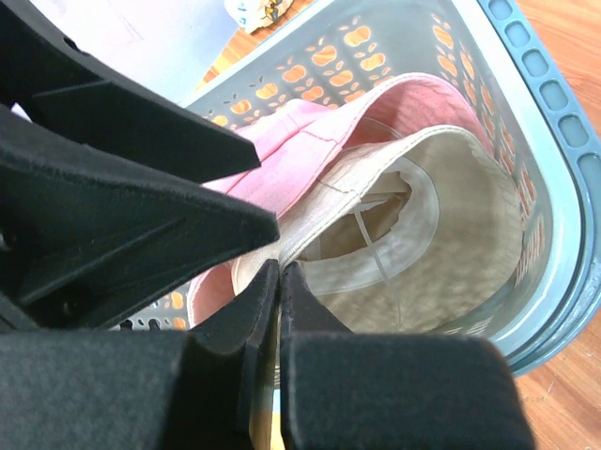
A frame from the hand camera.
The point at (227,146) or the point at (70,252): which one is nearer the camera?
The point at (70,252)
How far off is the pink hat @ (310,141) from whoever took this picture?
0.167 meters
How far from the camera would you say the point at (41,278) is?
0.101 meters
Could you tell me how far apart the point at (417,122) and the point at (70,252) really are?
0.157 meters
Is the distance from the camera to the point at (348,112) greater than the distance to the point at (354,277)?
No
From this vantage point, how far off is the point at (417,122)?
0.180 meters
How far away from the viewer does the point at (192,108) sit?
0.242 meters
